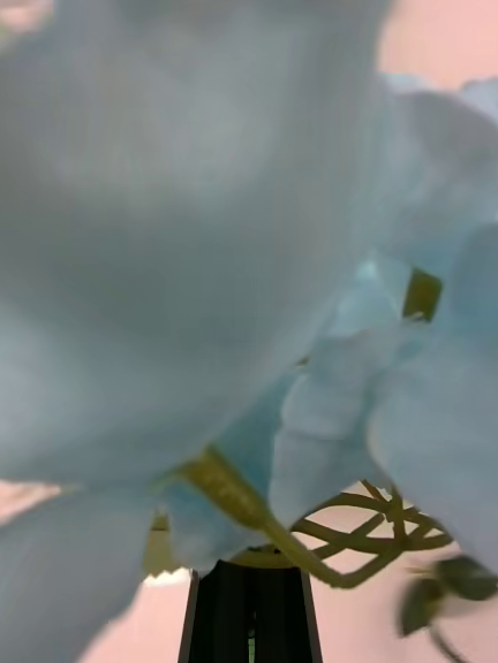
Check whether the spot at pixel (133, 611) lies at a greater depth than the spot at pixel (469, 568). Yep.
Tell me the distance from the viewpoint to the spot at pixel (352, 638). Use millimeters. Roughly is fine. Answer in a sentence. The spot at pixel (352, 638) is at a depth of 368 millimeters.
I'm wondering how far the spot at pixel (469, 568) is from the spot at pixel (352, 638). Use millimeters. Roughly is fine. Answer in a sentence. The real-world distance between the spot at pixel (352, 638) and the spot at pixel (469, 568) is approximately 113 millimeters.
What distance separates the spot at pixel (444, 602) from the camera, in millimeters? Roughly is fine. Answer in a sentence. The spot at pixel (444, 602) has a depth from the camera of 353 millimeters.
Tell me the distance from the viewpoint to the spot at pixel (444, 644). Use millimeters. Roughly is fine. Answer in a sentence. Along the camera's viewing axis, the spot at pixel (444, 644) is 358 millimeters out.
800 millimeters — is the spot at pixel (390, 606) closer than that to the camera? Yep.
The spot at pixel (463, 596) is how far from the camera, in millimeters? Roughly is fine. Answer in a sentence. The spot at pixel (463, 596) is at a depth of 348 millimeters.
